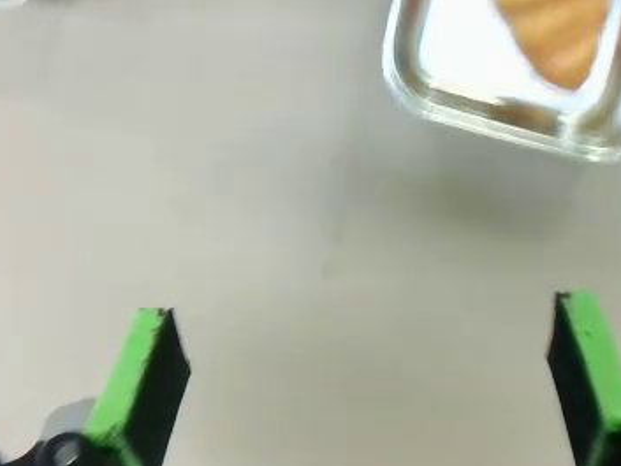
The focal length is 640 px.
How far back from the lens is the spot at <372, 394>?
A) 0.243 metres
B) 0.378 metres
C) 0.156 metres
B

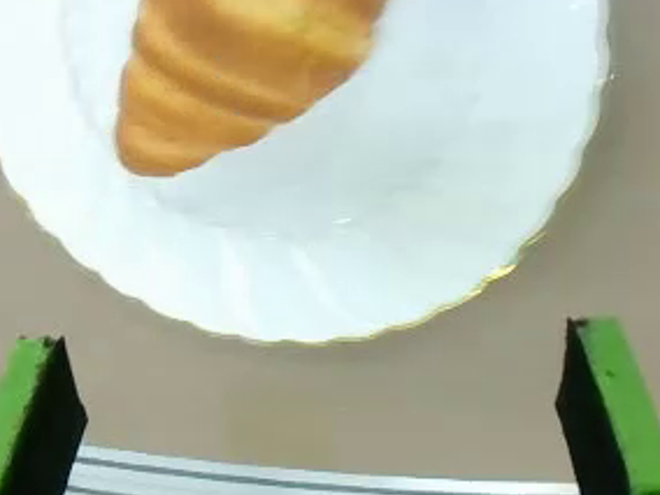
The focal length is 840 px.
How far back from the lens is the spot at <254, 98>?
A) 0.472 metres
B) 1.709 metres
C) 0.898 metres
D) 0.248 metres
D

